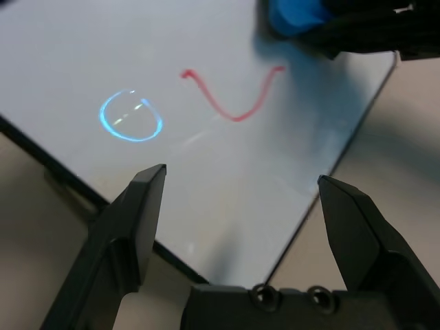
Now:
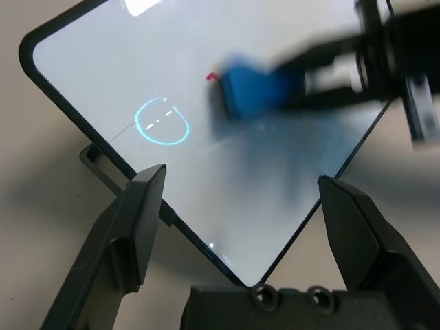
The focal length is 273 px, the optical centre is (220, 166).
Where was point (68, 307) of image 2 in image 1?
on the gripper
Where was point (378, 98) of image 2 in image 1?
moved
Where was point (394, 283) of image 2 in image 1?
on the gripper
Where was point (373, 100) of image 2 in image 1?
moved
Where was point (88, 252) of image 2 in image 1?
on the gripper
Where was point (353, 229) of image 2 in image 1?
on the gripper
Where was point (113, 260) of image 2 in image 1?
on the gripper
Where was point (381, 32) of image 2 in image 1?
moved
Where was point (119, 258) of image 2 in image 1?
on the gripper
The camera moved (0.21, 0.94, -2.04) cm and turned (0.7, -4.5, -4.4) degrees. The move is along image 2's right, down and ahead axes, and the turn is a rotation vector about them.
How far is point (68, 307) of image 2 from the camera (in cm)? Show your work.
In image 1: it moves with the camera, so can't triangulate
Depth ~ 5.7 cm
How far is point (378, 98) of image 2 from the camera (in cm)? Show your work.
In image 1: it moved, so can't triangulate
Depth ~ 16.8 cm
